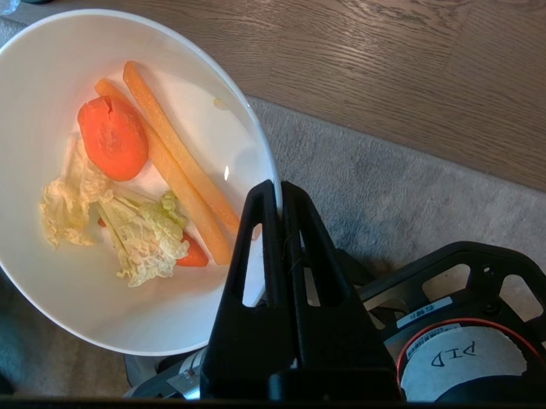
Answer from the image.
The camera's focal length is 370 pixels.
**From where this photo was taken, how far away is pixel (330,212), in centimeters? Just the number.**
79.0

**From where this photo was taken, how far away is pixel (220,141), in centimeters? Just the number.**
14.5

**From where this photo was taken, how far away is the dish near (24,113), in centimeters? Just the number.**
13.3

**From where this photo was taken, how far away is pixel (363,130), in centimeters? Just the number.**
73.6

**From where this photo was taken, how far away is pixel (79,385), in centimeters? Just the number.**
101.5

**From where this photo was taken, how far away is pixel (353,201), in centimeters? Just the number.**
77.7

